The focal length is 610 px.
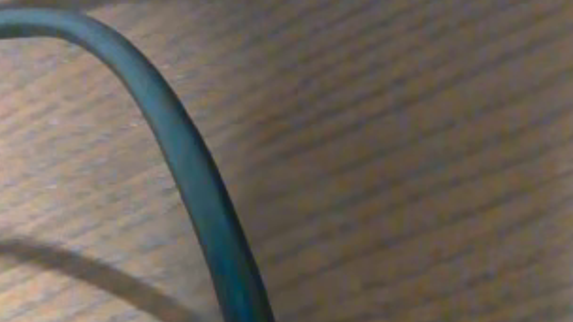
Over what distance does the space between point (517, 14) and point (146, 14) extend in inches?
2.72

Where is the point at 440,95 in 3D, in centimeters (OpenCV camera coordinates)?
(2.7, -1.1, 10.8)

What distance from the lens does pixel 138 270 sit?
0.391 ft

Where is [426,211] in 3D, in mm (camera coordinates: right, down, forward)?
(25, 9, 107)

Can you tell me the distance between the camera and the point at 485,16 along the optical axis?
0.353 feet

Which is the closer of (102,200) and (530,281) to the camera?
(530,281)

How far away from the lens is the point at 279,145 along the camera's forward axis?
11.4 cm

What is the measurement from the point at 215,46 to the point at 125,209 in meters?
0.036

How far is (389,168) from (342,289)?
2.3 centimetres

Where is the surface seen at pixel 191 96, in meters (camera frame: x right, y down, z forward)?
(-0.018, -0.012, 0.120)

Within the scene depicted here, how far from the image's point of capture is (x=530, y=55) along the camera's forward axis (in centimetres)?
10.5

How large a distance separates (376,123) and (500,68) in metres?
0.023

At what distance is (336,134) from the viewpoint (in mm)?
112

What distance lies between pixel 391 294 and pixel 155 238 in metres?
0.047

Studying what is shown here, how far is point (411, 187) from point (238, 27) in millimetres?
44

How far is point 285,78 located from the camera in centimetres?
11.5

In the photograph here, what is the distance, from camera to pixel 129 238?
0.394 feet

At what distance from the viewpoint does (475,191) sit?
0.105m

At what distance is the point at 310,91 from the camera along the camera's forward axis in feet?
0.374
